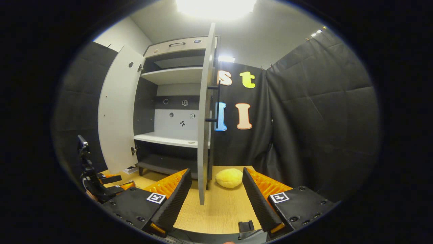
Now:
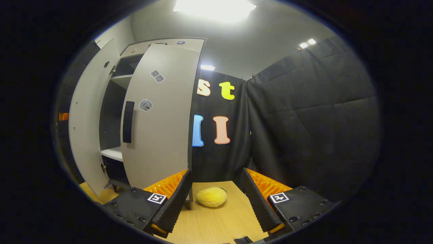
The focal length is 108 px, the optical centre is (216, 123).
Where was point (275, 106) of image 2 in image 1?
[293, 93]
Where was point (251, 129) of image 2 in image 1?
[272, 114]
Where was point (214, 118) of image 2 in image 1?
[237, 105]
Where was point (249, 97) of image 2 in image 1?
[269, 85]
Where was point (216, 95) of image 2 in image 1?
[238, 84]
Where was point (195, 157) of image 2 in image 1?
[219, 140]
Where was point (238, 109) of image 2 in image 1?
[260, 96]
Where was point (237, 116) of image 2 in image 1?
[258, 103]
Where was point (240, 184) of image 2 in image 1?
[260, 170]
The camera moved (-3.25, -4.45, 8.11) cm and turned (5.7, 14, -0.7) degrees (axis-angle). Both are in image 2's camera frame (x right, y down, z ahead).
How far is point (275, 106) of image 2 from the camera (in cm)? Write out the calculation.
Match in image 1: (293, 93)
Lens distortion: too large to triangulate
Depth ≈ 77.9 cm
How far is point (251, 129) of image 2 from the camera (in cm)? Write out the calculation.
Match in image 1: (272, 114)
Lens distortion: too large to triangulate
Depth ≈ 103.8 cm
